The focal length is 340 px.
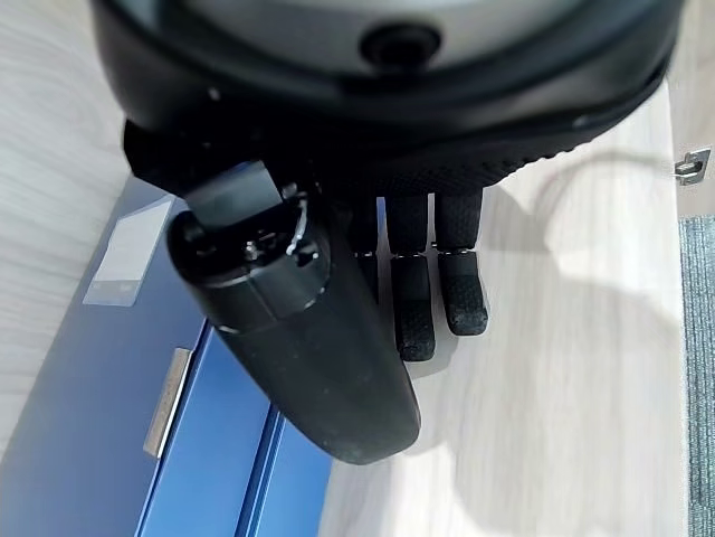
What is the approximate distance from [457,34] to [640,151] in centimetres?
15.2

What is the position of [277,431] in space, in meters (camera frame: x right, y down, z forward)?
(-0.029, 0.058, 0.128)

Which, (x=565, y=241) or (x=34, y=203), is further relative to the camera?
(x=34, y=203)

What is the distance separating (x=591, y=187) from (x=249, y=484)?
18.5 centimetres

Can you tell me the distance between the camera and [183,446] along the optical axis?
105mm

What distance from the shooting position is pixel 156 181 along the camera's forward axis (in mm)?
59

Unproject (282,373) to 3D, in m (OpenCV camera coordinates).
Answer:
(-0.014, 0.018, 0.064)

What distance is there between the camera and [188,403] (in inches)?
4.20

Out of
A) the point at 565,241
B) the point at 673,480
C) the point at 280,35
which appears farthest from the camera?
the point at 565,241

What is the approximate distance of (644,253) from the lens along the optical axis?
0.129 meters

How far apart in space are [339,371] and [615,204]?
14.2cm

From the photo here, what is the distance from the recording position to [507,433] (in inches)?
5.18

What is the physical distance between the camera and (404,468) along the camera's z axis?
0.474ft

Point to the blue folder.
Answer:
(146, 449)

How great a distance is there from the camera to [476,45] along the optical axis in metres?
0.042

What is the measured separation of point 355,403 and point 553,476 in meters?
0.094

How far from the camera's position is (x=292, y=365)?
0.063 m

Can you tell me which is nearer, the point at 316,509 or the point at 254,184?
the point at 254,184
